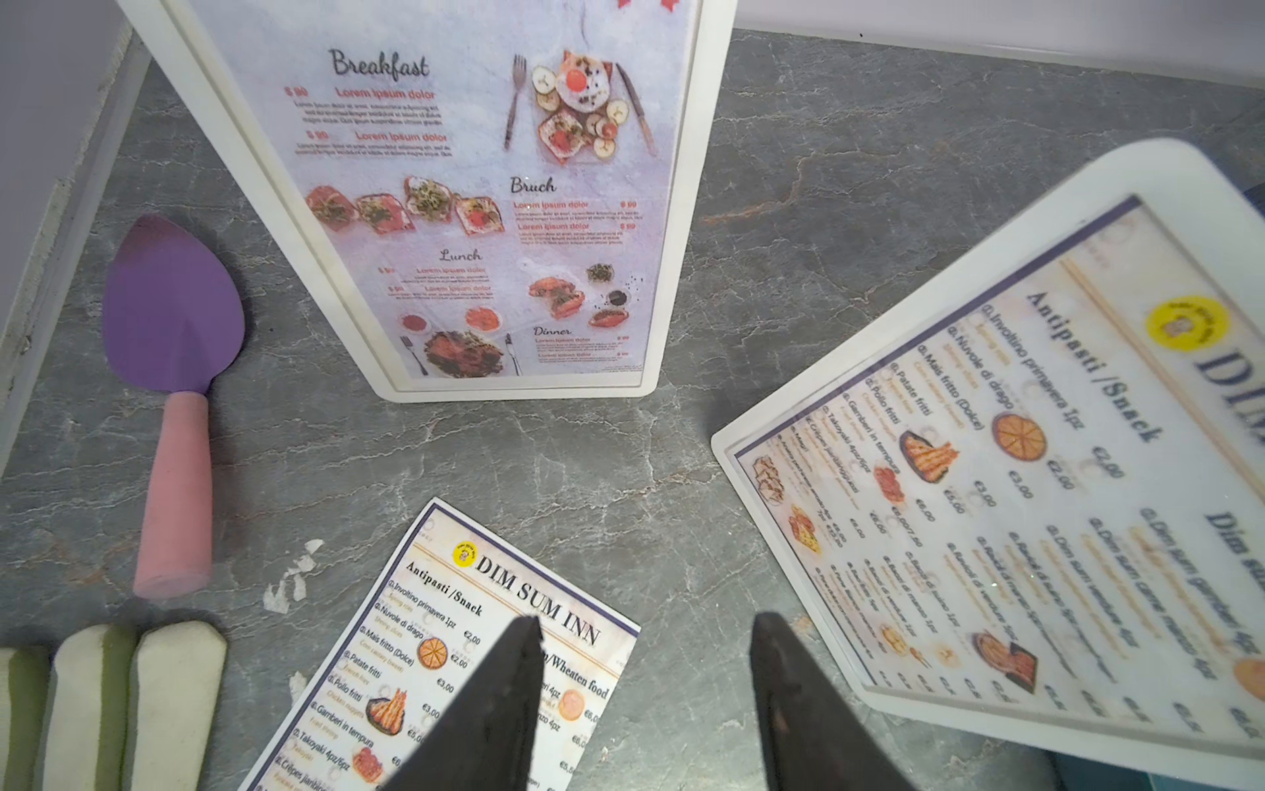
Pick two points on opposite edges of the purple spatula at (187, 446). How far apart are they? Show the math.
Physical size ≈ 21.1 cm
Edges: (159, 217), (204, 585)
Size in pixels = √((204 − 159)² + (585 − 217)²) = 371 px
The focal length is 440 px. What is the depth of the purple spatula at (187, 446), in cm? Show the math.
Depth = focal length × physical size / size in pixels = 440 × 21.1 / 371 = 25.0 cm
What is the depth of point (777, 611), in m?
0.266
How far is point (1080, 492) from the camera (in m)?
0.138
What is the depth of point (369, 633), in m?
0.239
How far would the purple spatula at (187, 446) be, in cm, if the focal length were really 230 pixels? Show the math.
Depth = focal length × physical size / size in pixels = 230 × 21.1 / 371 = 13.1 cm
